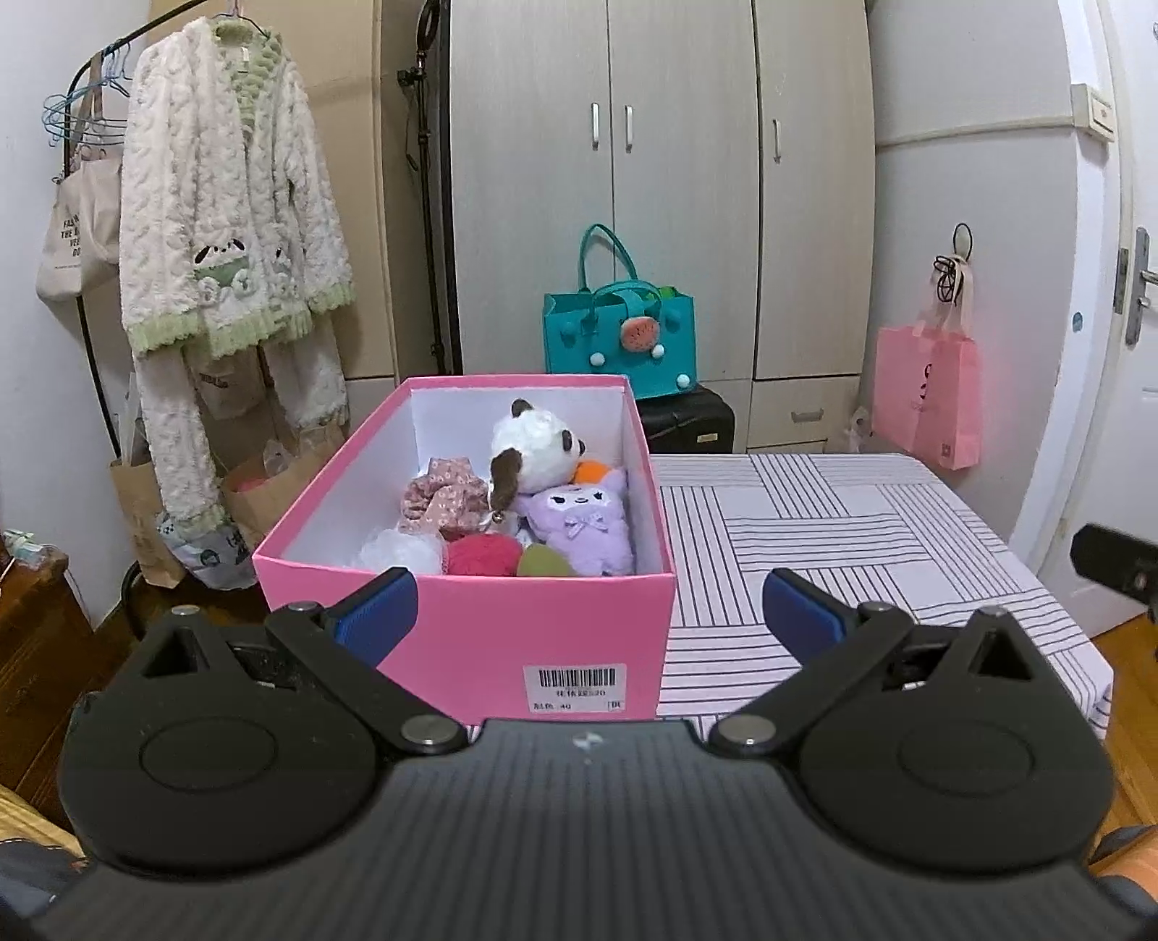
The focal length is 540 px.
Determine the distance from the teal bag at column 585, row 321 to the pink box at column 480, row 641.

Approximately 0.80 m.

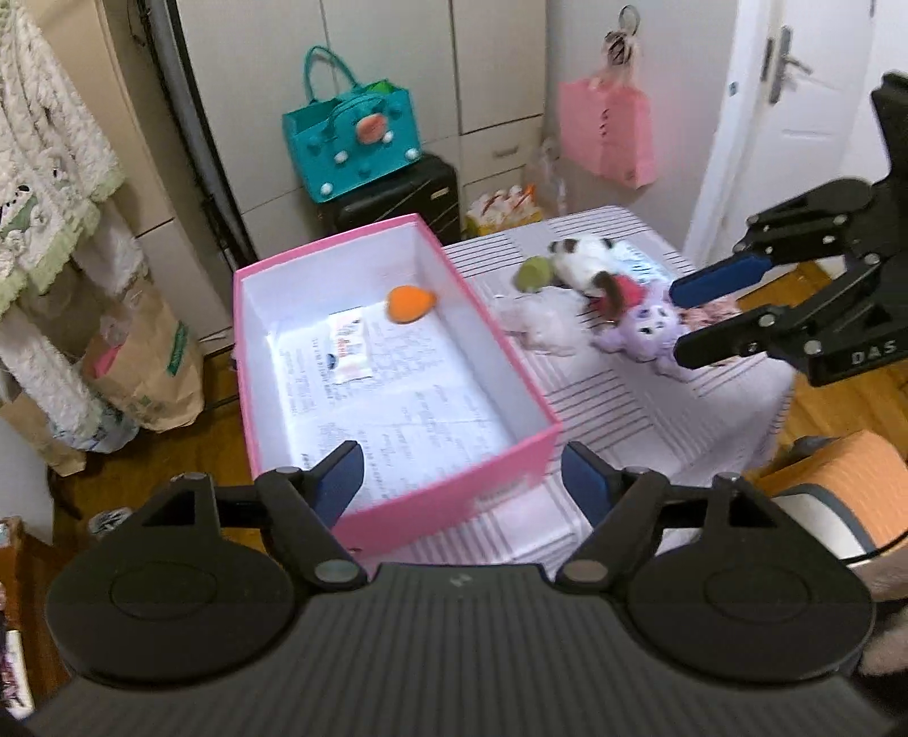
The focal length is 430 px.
Determine the distance from the orange soft toy at column 408, row 303 to the purple plush at column 647, row 334.

Approximately 0.25 m.

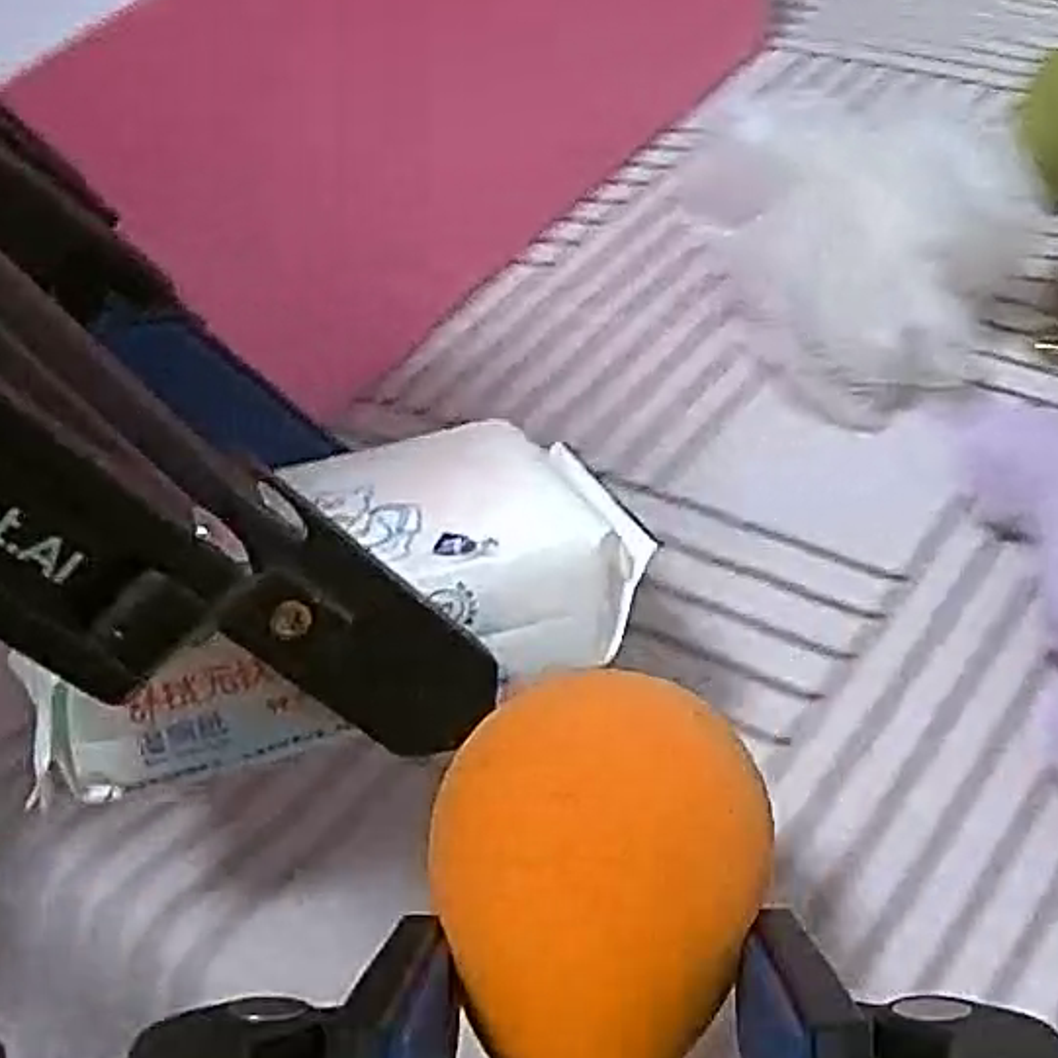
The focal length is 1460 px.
Determine the distance from the pink box at column 341, row 4 to the orange sponge at column 601, row 826.

Approximately 0.20 m.

